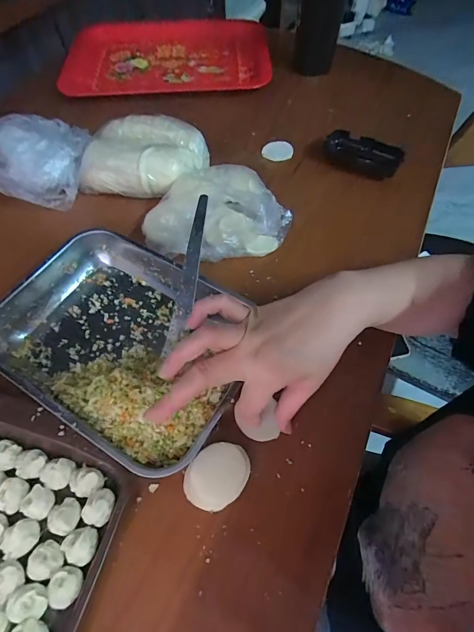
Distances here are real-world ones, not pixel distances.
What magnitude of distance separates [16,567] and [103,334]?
210 millimetres

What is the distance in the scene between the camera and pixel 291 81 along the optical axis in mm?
648

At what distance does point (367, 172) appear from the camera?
53.3cm

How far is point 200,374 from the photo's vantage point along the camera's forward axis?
0.866 ft

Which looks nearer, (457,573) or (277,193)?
(457,573)

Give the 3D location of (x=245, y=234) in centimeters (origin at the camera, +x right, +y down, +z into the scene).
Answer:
(1.0, -10.0, 44.4)

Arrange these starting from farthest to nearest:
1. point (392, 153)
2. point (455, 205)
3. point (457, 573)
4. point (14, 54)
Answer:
1. point (455, 205)
2. point (14, 54)
3. point (392, 153)
4. point (457, 573)

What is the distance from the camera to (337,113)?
27.78 inches

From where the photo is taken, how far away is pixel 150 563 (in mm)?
287

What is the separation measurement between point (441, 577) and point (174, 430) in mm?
212

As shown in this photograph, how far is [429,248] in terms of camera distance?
971 mm

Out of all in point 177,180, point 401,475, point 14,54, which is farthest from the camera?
point 14,54

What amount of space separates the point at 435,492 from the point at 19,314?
42.0 cm

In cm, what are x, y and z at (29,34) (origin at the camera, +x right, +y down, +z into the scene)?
(-43.9, -59.7, 77.1)

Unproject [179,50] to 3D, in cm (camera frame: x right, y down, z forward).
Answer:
(-11.8, -54.3, 74.3)

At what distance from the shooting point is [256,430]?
34.0cm

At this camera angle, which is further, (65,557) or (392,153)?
(392,153)

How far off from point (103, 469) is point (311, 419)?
0.634 ft

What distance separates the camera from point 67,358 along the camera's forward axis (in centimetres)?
37.9

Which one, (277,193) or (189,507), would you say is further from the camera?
(277,193)

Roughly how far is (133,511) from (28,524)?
3.20 inches

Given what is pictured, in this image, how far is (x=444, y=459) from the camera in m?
0.29

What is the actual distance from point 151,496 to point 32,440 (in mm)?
117
